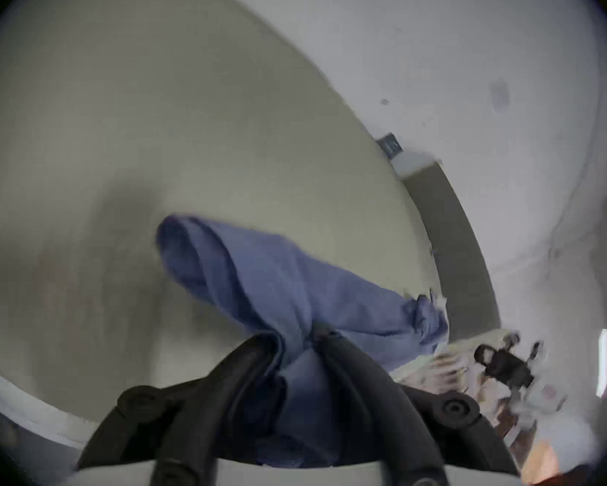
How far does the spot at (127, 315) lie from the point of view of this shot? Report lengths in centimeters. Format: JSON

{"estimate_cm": 10.2}

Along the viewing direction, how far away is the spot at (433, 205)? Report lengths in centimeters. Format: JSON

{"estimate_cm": 110.0}

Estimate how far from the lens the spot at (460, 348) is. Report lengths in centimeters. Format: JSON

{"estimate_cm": 70.3}

